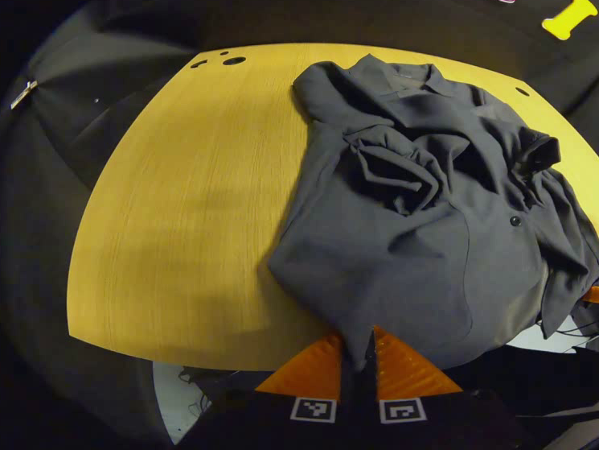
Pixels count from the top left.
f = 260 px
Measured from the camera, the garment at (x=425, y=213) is 19.6 cm away.
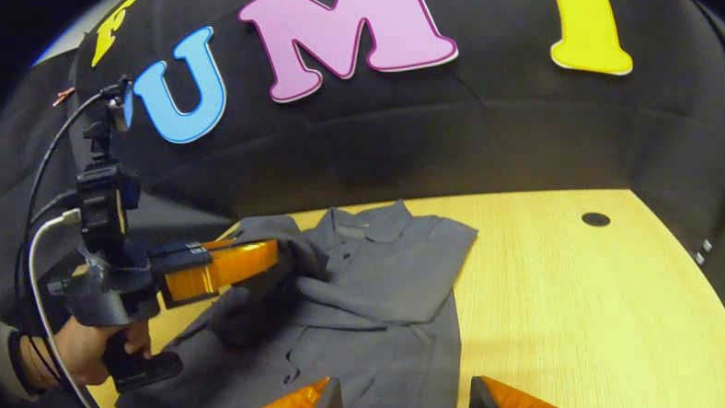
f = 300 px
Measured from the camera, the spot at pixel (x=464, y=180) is 57.2 cm away.
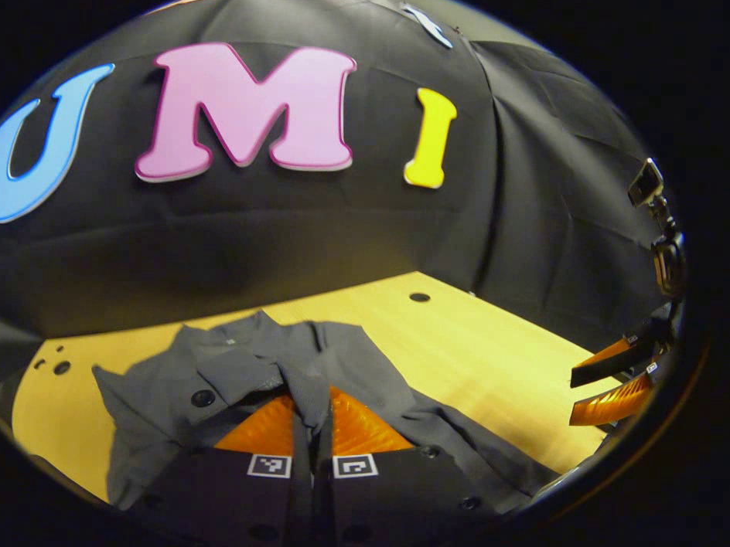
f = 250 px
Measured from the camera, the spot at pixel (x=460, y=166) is 55.8 cm away.
